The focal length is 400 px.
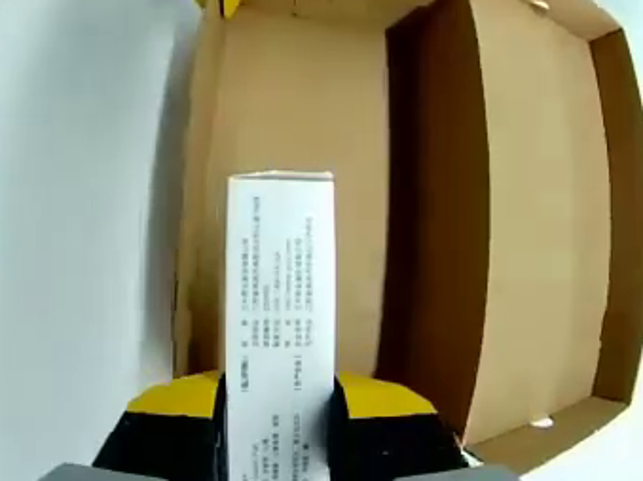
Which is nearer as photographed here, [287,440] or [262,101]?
[287,440]

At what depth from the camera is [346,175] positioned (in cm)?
27.4

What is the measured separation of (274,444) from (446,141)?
20.6 centimetres

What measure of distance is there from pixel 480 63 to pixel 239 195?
0.180m

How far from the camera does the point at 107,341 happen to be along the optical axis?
23.1 cm

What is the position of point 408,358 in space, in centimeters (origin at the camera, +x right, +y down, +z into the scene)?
(6.1, 8.2, 26.3)

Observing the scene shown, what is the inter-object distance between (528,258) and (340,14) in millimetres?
210

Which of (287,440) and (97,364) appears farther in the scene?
(97,364)

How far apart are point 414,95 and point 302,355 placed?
235 mm

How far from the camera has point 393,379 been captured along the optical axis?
27.7 cm

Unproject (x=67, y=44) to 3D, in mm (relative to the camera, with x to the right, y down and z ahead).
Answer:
(-184, -142, 223)

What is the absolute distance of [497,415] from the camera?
0.204 m

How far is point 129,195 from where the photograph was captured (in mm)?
237

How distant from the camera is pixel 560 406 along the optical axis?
22.9 cm

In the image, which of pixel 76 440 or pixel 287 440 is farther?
pixel 76 440

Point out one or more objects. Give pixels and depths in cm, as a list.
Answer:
- table (54, 190): 22.2 cm
- shoe box (291, 114): 26.4 cm
- white carton (277, 303): 9.7 cm

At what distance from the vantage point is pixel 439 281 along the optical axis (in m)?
0.242

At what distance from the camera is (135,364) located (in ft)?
0.772
